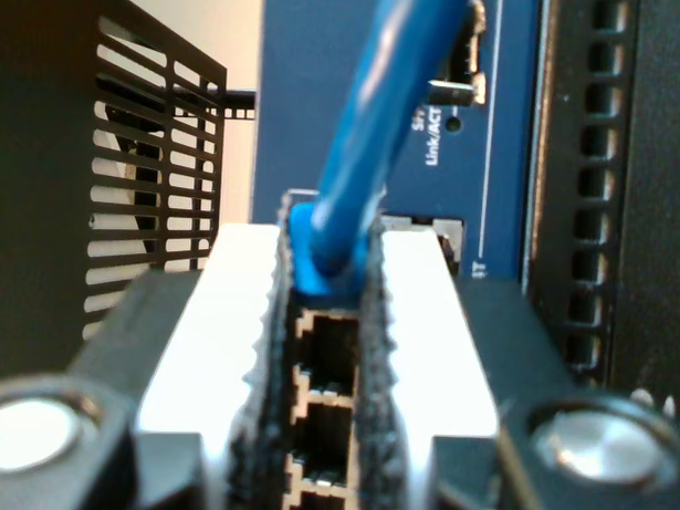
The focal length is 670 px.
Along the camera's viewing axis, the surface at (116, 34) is 375 millimeters out.
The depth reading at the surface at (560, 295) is 93 millimeters.
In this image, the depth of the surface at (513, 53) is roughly 104 millimeters.
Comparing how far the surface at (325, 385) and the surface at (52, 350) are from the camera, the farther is the surface at (52, 350).
